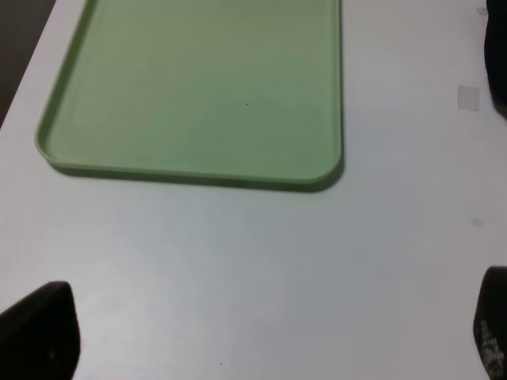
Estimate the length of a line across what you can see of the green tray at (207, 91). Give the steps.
True size ≈ 27.5 cm
Edges: (51, 94), (340, 94)
Size in the image = 340 − 51 = 289 px
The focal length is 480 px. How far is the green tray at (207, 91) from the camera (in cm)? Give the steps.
Depth = focal length × true size ÷ size in the image = 480 × 27.5 ÷ 289 = 45.7 cm
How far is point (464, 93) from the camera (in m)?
0.476
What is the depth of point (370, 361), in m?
0.344
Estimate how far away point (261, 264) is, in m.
0.381
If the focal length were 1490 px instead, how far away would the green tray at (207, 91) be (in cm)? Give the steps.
Depth = focal length × true size ÷ size in the image = 1490 × 27.5 ÷ 289 = 141.8 cm
